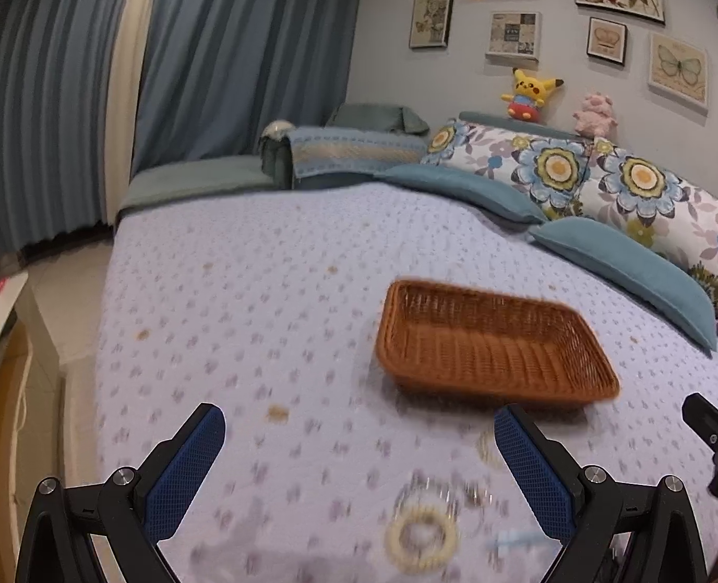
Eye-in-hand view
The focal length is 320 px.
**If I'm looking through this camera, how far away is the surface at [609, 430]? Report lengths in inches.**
10.9

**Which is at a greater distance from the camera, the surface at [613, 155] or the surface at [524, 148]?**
surface at [524, 148]

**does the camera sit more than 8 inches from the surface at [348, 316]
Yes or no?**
yes

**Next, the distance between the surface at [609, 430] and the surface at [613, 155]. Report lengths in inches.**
38.9

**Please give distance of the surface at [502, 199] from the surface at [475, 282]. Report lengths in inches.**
16.8

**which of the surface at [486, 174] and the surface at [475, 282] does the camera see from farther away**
surface at [486, 174]

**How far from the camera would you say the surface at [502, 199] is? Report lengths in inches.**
34.1

